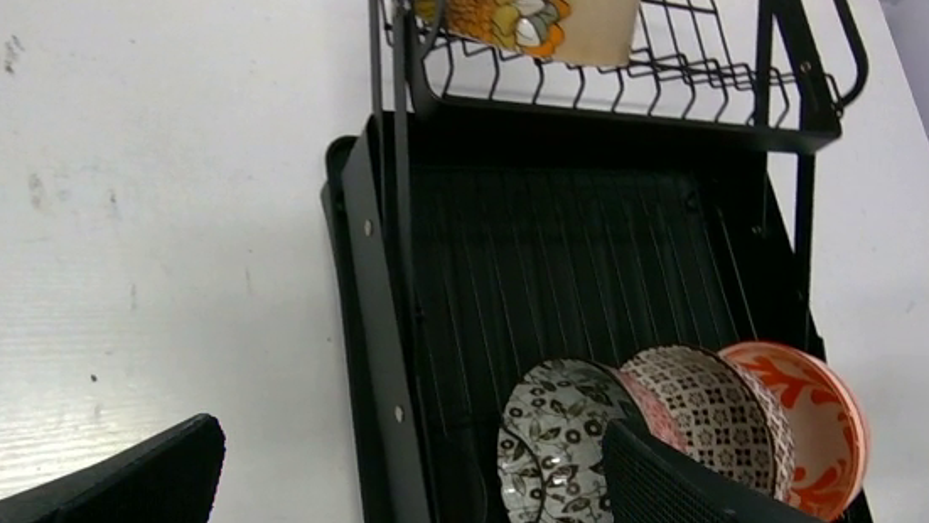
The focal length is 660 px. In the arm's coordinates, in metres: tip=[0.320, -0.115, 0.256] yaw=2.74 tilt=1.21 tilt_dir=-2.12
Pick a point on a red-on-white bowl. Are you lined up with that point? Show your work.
Red-on-white bowl: pixel (830, 424)
Where the gripper would land if it went straight down: (264, 504)
Error right in the picture ≈ 0.303 m
Error up in the picture ≈ 0.049 m
Picture right, in the arm's axes = (cos(yaw), sin(yaw)) = (cos(2.74), sin(2.74)) = (-0.920, 0.391)
Picture up, in the arm's axes = (-sin(yaw), cos(yaw)) = (-0.391, -0.920)
Move = error right × picture right + error up × picture up = 0.303 × (-0.920, 0.391) + 0.049 × (-0.391, -0.920) = (-0.298, 0.073) m
New position = tip + move = (0.320, -0.115) + (-0.298, 0.073) = (0.022, -0.042) m
Length of the move = √((-0.298)² + 0.073²) = 0.307 m
Lined up (within 0.02 m)? 0.307 ≥ 0.02, so no
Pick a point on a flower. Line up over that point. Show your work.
Flower: pixel (503, 2)
Where the gripper would land if it went straight down: (264, 504)
Error right in the picture ≈ 0.054 m
Error up in the picture ≈ 0.191 m
Picture right, in the arm's axes = (cos(yaw), sin(yaw)) = (cos(2.74), sin(2.74)) = (-0.920, 0.391)
Picture up, in the arm's axes = (-sin(yaw), cos(yaw)) = (-0.391, -0.920)
Move = error right × picture right + error up × picture up = 0.054 × (-0.920, 0.391) + 0.191 × (-0.391, -0.920) = (-0.124, -0.155) m
New position = tip + move = (0.320, -0.115) + (-0.124, -0.155) = (0.196, -0.270) m
Length of the move = √((-0.124)² + (-0.155)²) = 0.198 m
Lined up already (within 0.02 m)? 0.198 ≥ 0.02, so no
